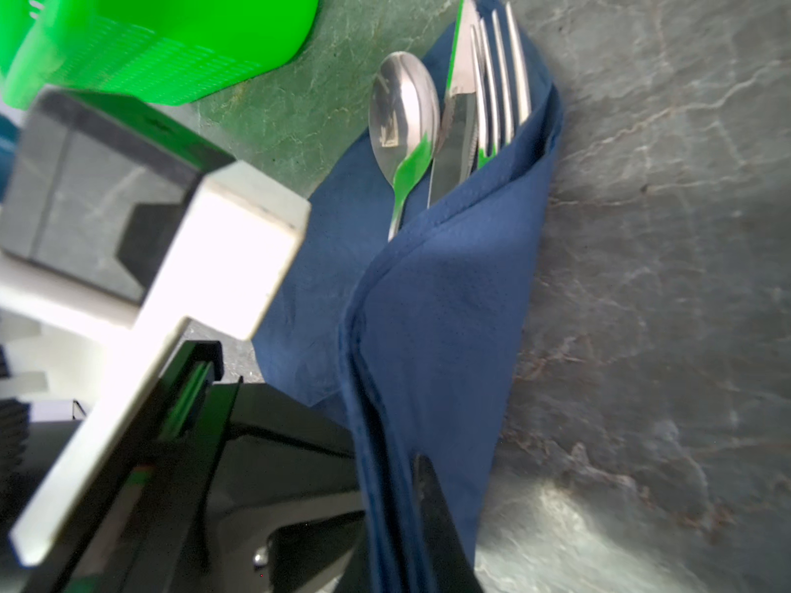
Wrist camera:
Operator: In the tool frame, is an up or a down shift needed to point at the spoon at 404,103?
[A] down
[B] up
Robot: B
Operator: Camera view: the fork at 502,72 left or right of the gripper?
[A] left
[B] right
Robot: B
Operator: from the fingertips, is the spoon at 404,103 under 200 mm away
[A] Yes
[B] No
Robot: A
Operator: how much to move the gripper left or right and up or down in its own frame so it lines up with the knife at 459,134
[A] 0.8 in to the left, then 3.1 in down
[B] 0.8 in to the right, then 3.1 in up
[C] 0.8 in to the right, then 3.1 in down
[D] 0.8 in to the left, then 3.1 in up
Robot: B
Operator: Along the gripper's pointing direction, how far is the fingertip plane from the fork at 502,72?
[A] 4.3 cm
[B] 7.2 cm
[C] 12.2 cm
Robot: B
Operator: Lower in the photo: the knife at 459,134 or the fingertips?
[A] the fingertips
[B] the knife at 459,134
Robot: A
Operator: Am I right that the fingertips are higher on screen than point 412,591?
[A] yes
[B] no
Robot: A
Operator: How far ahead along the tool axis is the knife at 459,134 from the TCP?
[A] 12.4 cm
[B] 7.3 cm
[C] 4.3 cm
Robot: B
